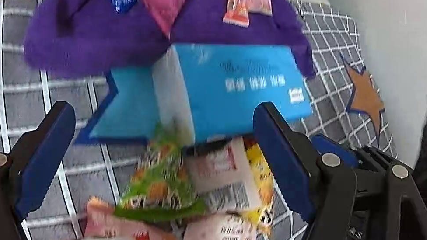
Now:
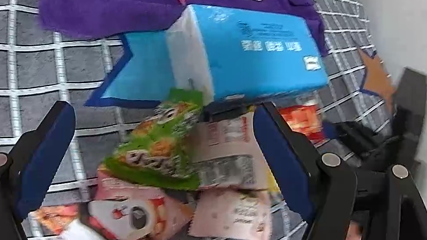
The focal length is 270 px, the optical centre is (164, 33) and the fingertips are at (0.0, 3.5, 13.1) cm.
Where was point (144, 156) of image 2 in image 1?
[145, 200]
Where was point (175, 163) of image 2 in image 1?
[175, 197]
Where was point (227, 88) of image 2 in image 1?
[208, 129]
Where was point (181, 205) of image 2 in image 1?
[166, 235]
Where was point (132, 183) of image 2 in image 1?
[119, 217]
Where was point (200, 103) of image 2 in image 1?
[182, 145]
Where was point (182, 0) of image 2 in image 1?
[167, 33]
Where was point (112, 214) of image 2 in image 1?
out of view
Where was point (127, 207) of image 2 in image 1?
out of view
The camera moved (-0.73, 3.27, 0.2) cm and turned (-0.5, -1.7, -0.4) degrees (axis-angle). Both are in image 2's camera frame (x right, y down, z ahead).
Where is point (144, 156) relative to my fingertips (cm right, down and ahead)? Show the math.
Same point in image 1: (145, 200)
Lens distortion: too large to triangulate
Depth ~ 17.2 cm
Right of the camera ~ -1.3 cm
Down from the camera ~ 8.5 cm
From the fingertips = (right, down, depth) - fingertips = (-1.3, 8.5, 17.2) - (0.0, 3.5, 13.1) = (-1.3, 5.0, 4.1) cm
Between the fingers? no
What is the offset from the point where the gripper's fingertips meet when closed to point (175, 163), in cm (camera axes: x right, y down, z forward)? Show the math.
Same point in image 1: (175, 197)
Lens distortion: too large to triangulate
Depth ~ 17.8 cm
Right of the camera ~ 0.8 cm
Down from the camera ~ 9.3 cm
From the fingertips = (right, down, depth) - fingertips = (0.8, 9.3, 17.8) - (0.0, 3.5, 13.1) = (0.8, 5.8, 4.7) cm
Between the fingers? no
